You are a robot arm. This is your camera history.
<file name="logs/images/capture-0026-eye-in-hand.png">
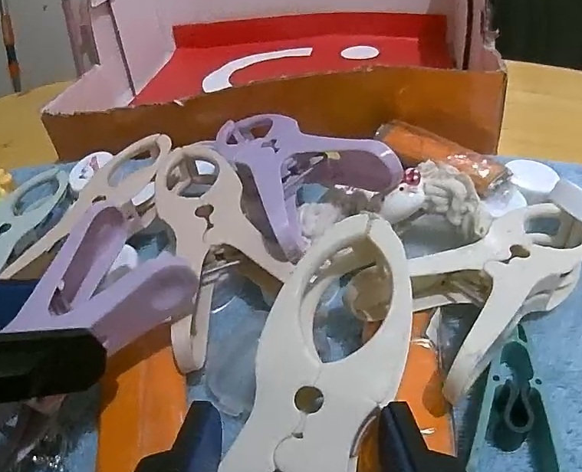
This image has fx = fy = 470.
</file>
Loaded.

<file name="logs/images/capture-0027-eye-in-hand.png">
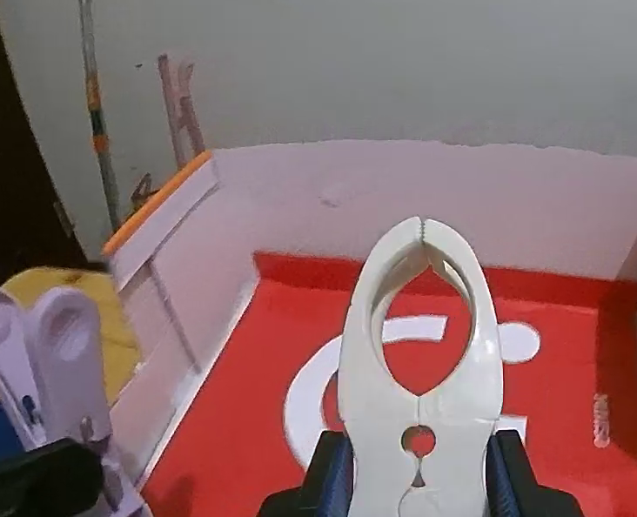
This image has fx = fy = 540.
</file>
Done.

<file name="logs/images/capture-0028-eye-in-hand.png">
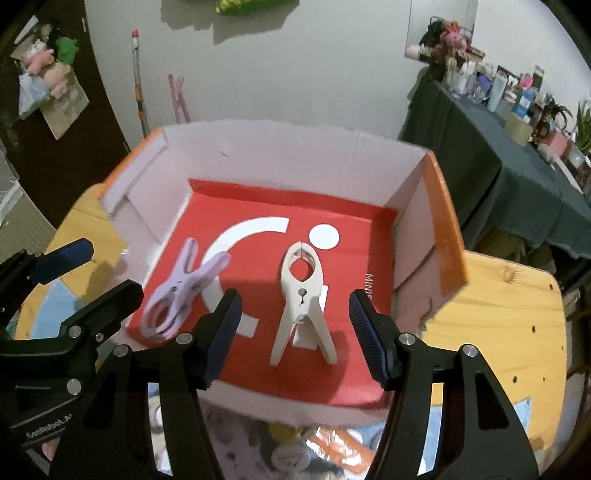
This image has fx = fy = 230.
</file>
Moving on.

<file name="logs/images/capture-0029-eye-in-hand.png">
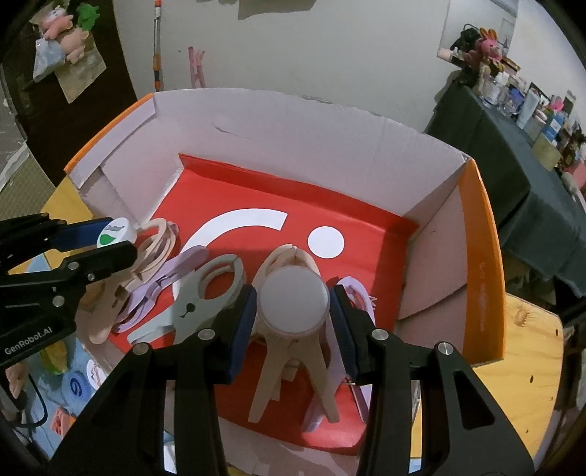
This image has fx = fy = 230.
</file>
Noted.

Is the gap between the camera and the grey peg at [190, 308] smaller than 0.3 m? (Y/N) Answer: Y
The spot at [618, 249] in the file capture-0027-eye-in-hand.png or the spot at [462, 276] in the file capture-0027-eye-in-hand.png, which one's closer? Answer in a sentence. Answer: In the depth comparison of the spot at [462, 276] in the file capture-0027-eye-in-hand.png and the spot at [618, 249] in the file capture-0027-eye-in-hand.png, the closer one is the spot at [462, 276] in the file capture-0027-eye-in-hand.png.
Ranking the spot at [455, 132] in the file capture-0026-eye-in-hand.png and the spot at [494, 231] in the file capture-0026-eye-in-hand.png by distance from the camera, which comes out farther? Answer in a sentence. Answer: When the spot at [455, 132] in the file capture-0026-eye-in-hand.png and the spot at [494, 231] in the file capture-0026-eye-in-hand.png are compared by camera distance, the farther is the spot at [455, 132] in the file capture-0026-eye-in-hand.png.
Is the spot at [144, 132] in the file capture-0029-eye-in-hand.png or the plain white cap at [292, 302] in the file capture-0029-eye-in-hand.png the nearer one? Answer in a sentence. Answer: Checking the spot at [144, 132] in the file capture-0029-eye-in-hand.png against the plain white cap at [292, 302] in the file capture-0029-eye-in-hand.png, the one with less depth is the plain white cap at [292, 302] in the file capture-0029-eye-in-hand.png.
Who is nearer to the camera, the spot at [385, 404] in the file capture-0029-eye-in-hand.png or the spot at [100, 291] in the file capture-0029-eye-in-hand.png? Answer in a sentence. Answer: In the depth comparison of the spot at [385, 404] in the file capture-0029-eye-in-hand.png and the spot at [100, 291] in the file capture-0029-eye-in-hand.png, the closer one is the spot at [385, 404] in the file capture-0029-eye-in-hand.png.
